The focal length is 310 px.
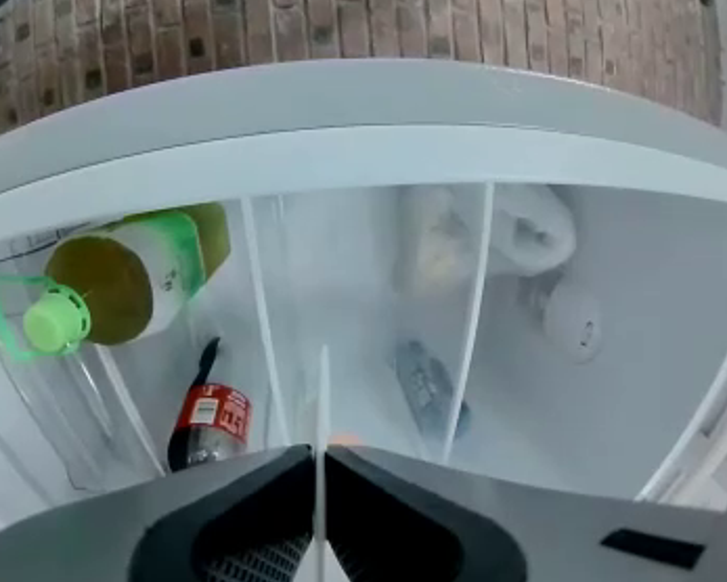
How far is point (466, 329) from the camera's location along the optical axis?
0.646m

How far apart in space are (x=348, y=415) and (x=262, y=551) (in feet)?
1.587

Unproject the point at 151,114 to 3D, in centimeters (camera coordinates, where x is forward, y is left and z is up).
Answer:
(7.4, 6.1, 5.3)

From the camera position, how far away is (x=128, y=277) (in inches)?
6.76

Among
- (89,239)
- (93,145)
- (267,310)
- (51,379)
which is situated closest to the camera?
(93,145)

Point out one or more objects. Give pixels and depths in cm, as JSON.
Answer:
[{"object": "green-capped bottle", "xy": [107, 283], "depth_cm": 16.1}]

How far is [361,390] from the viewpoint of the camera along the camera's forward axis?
59.3 centimetres

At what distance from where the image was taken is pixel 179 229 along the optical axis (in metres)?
0.233

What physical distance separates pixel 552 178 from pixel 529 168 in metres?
0.012

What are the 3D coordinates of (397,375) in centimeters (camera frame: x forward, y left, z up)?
(62.6, -6.9, -17.0)

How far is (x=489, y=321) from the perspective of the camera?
2.056 ft

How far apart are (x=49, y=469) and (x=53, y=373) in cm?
16.1

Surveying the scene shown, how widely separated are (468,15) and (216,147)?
2.409 feet

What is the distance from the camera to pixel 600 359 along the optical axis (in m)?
0.371

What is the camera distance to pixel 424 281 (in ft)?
1.612

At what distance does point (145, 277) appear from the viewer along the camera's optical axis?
0.180m

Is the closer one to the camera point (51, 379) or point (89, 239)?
point (89, 239)

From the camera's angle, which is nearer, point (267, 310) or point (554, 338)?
point (554, 338)
